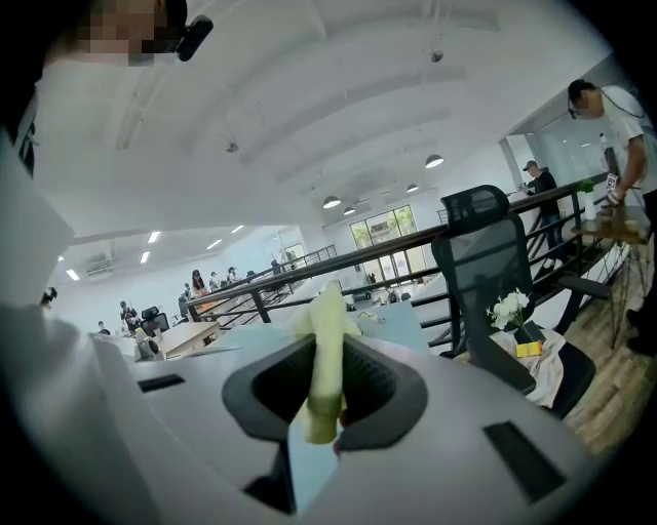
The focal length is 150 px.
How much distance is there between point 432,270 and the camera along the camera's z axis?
79.5cm

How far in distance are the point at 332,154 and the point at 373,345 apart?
194.66 inches

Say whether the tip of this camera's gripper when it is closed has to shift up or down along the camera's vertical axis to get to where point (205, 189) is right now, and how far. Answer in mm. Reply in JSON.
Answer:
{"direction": "up", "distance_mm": 1304}

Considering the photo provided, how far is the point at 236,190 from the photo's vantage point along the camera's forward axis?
3.017 metres

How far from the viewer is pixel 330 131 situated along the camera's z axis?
10.231 feet

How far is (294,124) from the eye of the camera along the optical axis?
2619 mm

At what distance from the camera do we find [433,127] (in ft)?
10.501

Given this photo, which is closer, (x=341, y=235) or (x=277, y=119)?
(x=277, y=119)

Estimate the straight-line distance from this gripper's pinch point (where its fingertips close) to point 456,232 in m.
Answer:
0.746

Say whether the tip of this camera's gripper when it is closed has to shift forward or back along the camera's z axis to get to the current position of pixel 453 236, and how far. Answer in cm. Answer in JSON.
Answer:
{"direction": "forward", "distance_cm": 45.5}

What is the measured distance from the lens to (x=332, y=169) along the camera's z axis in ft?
15.611

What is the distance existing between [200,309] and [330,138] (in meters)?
4.547

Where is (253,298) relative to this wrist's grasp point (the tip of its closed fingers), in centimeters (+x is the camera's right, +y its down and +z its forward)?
(-65.0, 32.8, 113.8)

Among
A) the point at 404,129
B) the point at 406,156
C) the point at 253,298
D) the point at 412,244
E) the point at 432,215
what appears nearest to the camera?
the point at 412,244

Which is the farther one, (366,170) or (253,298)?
(366,170)

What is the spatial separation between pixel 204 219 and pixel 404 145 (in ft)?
19.005

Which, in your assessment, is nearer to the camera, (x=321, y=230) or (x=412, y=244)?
(x=412, y=244)

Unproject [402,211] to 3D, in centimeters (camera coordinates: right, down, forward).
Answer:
(313.2, -183.8, 589.7)

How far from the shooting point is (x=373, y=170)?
5.224 m

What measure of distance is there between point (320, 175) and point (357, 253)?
487.5 cm

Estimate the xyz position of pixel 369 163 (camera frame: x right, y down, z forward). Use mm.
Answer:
(1456, -3261, 4849)

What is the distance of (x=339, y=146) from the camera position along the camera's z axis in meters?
3.724

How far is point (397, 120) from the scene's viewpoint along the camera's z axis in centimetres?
300.2

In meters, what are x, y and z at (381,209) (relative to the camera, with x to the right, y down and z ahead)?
(2.300, -1.982, 6.245)

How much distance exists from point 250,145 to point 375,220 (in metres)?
5.244

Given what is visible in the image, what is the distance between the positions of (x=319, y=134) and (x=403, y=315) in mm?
4117

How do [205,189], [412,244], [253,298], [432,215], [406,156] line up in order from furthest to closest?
1. [432,215]
2. [406,156]
3. [205,189]
4. [253,298]
5. [412,244]
